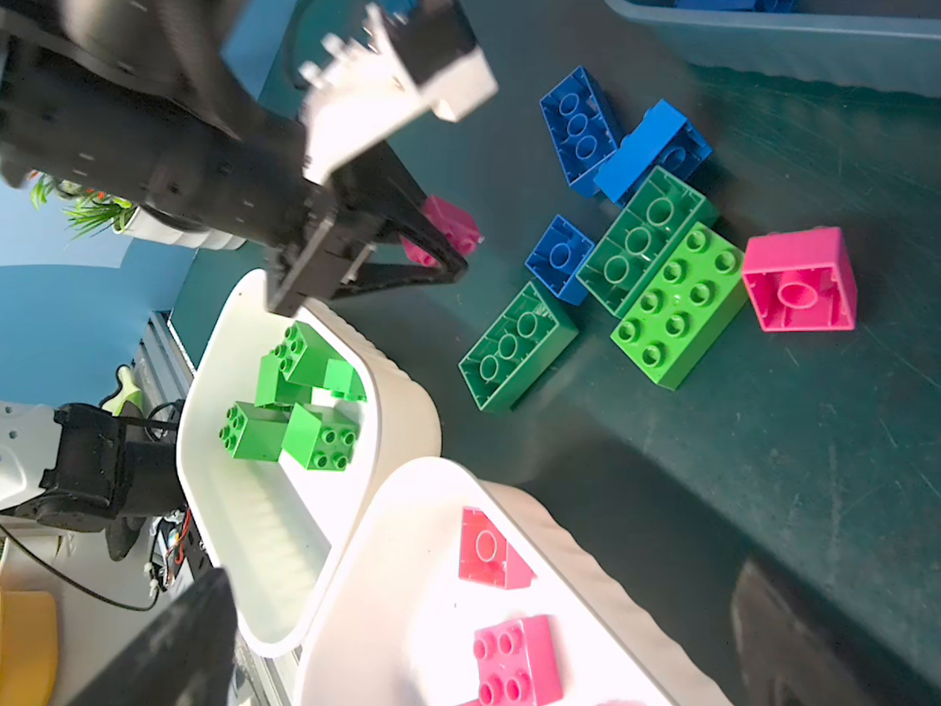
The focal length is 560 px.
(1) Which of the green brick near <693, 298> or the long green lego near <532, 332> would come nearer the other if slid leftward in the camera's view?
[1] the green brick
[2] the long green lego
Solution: 1
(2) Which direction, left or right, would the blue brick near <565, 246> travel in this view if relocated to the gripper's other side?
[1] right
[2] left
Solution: 2
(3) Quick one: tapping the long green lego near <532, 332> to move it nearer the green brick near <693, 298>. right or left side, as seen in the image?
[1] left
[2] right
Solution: 1
